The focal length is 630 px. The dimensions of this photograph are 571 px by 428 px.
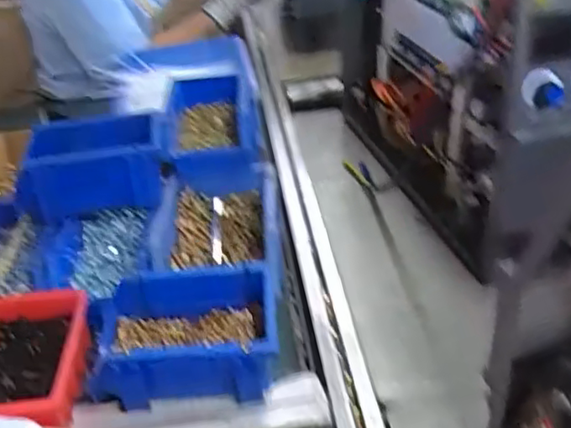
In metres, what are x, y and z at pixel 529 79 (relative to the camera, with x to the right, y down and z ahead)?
(0.212, -0.117, 0.565)

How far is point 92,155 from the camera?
24.72 inches

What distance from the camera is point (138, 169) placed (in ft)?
2.151

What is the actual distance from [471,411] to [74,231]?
0.434 m

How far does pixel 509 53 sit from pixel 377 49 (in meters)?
0.342

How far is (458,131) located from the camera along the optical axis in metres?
0.745

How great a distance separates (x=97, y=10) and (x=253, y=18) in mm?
310

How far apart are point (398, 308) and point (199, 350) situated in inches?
9.69

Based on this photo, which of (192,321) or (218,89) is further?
(218,89)

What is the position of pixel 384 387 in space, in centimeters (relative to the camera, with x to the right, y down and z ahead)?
(8.9, 15.7, 57.8)

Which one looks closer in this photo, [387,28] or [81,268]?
[81,268]

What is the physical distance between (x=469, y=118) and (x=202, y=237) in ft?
1.089

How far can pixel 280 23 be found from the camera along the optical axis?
137.8 cm

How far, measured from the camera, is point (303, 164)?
3.037 ft

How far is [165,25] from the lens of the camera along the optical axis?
1.254 metres

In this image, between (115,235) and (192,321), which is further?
(115,235)

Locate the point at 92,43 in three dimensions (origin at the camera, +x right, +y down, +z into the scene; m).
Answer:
(-0.386, -0.342, 1.251)

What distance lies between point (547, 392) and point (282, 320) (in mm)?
231

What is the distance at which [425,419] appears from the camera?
543 mm

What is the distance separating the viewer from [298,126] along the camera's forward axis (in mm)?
1032

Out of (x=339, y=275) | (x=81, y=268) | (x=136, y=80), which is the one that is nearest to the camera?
(x=81, y=268)

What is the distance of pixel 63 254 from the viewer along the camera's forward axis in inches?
26.00

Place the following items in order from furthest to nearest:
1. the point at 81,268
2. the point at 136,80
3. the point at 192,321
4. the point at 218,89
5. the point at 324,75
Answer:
the point at 324,75 → the point at 136,80 → the point at 218,89 → the point at 81,268 → the point at 192,321
